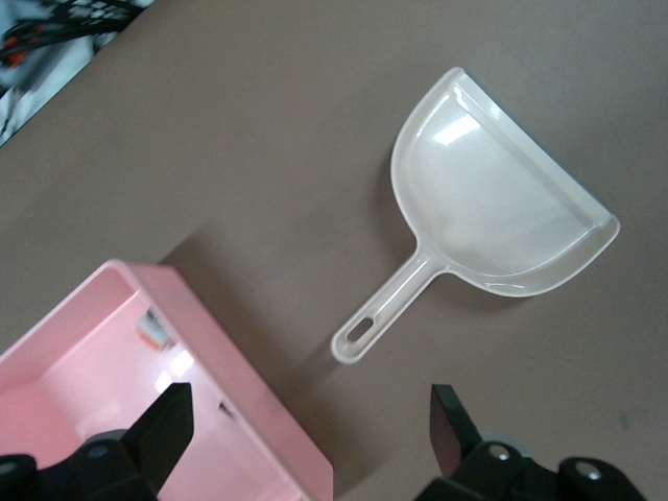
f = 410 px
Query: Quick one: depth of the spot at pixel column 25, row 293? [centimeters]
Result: 47.4 cm
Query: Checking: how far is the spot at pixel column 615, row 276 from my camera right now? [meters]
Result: 0.418 m
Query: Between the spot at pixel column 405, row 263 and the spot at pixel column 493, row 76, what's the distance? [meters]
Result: 0.218 m
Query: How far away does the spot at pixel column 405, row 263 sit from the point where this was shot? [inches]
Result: 17.1 in
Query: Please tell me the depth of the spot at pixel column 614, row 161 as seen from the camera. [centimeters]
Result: 41.5 cm
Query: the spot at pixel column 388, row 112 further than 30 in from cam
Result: no
